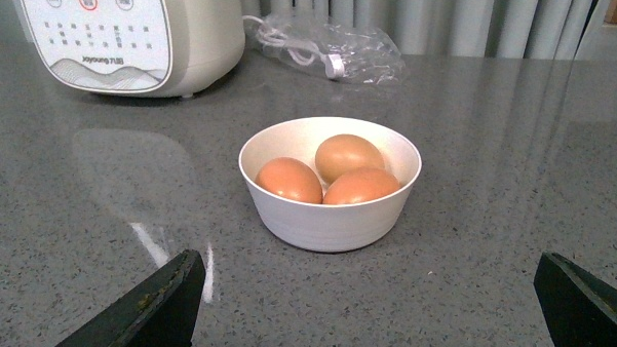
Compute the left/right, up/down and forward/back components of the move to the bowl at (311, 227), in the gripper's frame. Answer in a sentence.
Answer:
Move the gripper 19 mm left, 76 mm down and 112 mm forward.
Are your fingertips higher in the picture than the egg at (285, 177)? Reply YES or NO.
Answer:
NO.
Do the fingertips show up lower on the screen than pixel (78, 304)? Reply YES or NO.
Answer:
NO.
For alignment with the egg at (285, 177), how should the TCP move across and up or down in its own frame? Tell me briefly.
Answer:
You'd move 36 mm left and 61 mm down.
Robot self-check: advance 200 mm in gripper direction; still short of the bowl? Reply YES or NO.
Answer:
NO
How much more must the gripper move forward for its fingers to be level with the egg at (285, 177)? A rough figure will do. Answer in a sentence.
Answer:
To be level with the egg at (285, 177), the gripper must still advance 144 mm.
